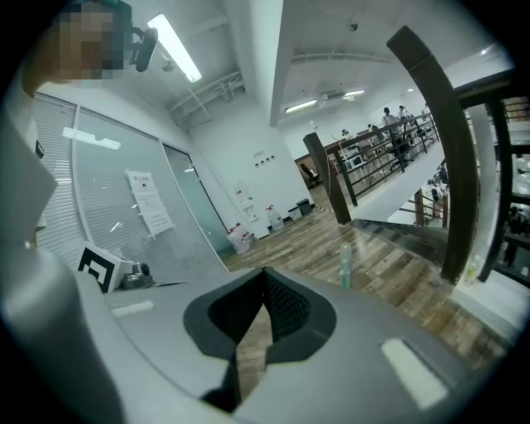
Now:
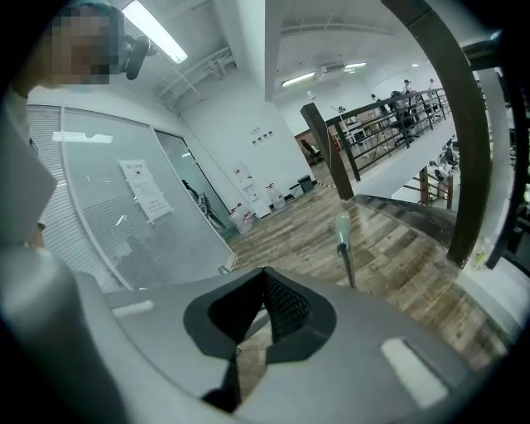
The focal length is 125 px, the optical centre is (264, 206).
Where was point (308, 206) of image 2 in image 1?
[306, 229]
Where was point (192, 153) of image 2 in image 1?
[196, 170]
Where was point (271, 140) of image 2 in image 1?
[273, 164]
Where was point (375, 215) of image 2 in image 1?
[372, 239]
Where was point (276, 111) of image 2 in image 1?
[279, 136]
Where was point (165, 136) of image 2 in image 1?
[172, 151]
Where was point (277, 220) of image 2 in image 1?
[275, 242]
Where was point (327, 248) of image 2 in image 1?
[326, 271]
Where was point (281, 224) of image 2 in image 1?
[279, 246]
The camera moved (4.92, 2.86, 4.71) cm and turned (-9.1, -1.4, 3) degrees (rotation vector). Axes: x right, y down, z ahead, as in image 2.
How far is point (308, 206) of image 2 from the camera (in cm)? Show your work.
Same point in image 1: (306, 229)
Lens distortion: small
Corrected for the turn = (306, 229) rotated by (9.1, 1.4, -3) degrees = (309, 207)
Disparity in x = 309 - 308 = 1 px, too small to triangulate
Estimated depth: about 200.5 cm
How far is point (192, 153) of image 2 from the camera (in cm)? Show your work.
Same point in image 1: (196, 170)
Lens distortion: too large to triangulate
Estimated depth: about 227.7 cm
